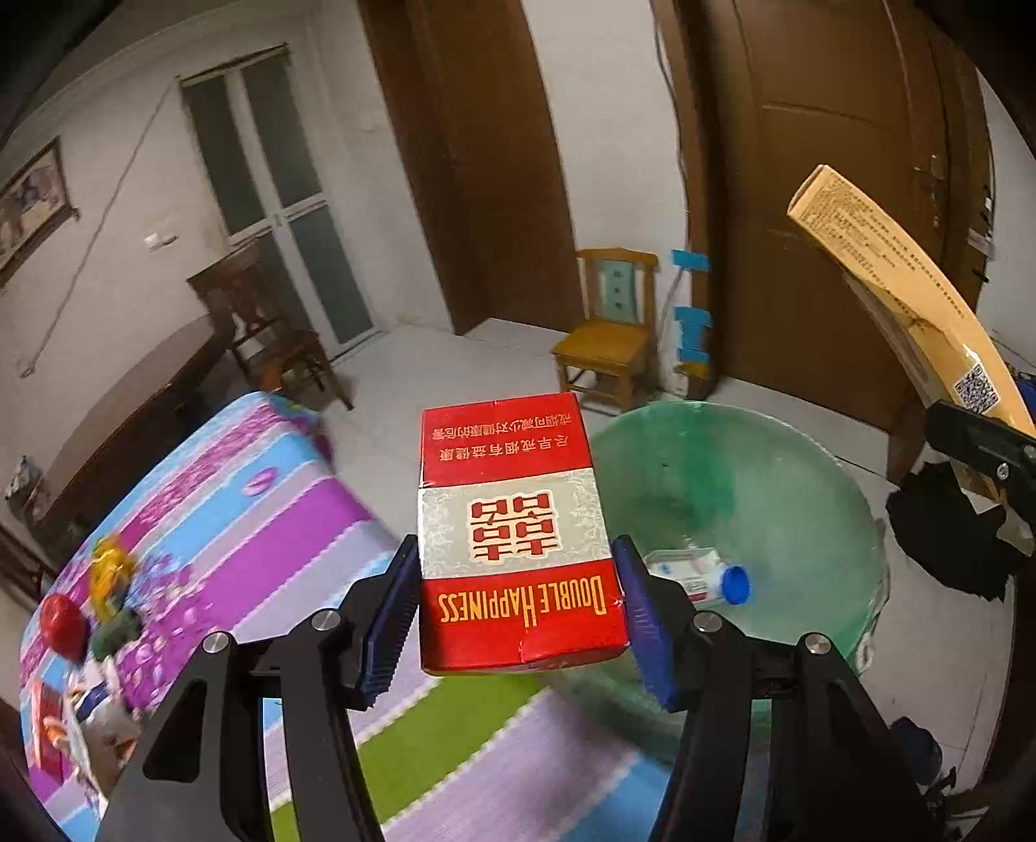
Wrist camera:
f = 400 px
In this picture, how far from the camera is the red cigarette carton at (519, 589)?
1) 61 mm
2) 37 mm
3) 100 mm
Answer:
3
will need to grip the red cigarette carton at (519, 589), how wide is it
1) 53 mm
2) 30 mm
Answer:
1
